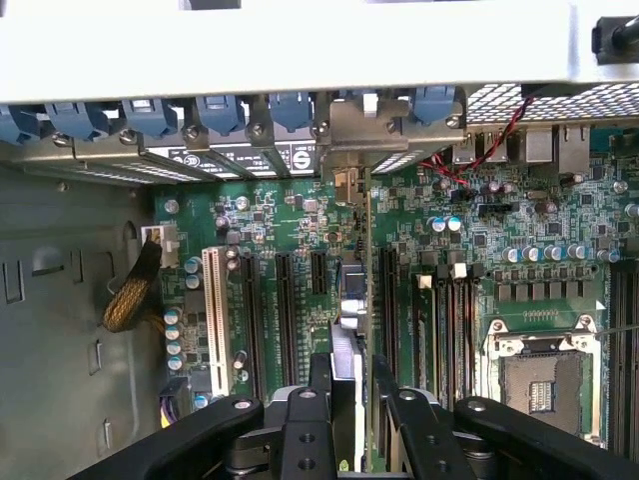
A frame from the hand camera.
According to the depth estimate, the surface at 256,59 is 8 centimetres from the camera.
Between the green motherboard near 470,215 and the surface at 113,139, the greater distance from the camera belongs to the green motherboard near 470,215.
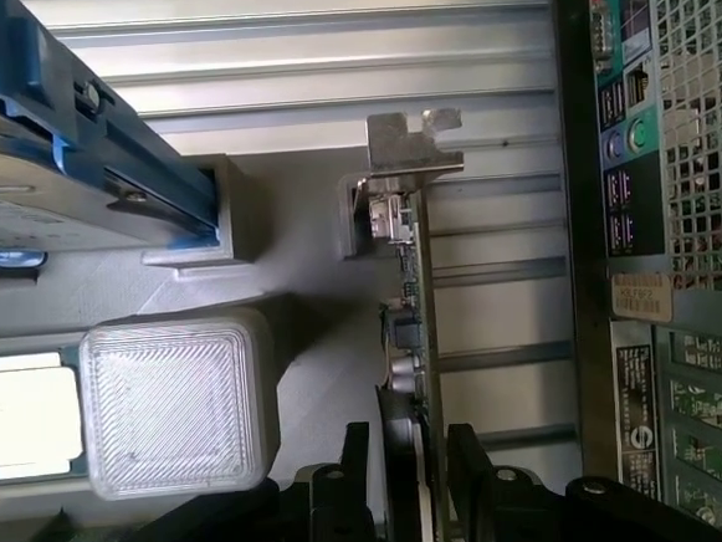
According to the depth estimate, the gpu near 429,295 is 14 centimetres from the camera.
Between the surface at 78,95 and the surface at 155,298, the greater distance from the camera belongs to the surface at 155,298.
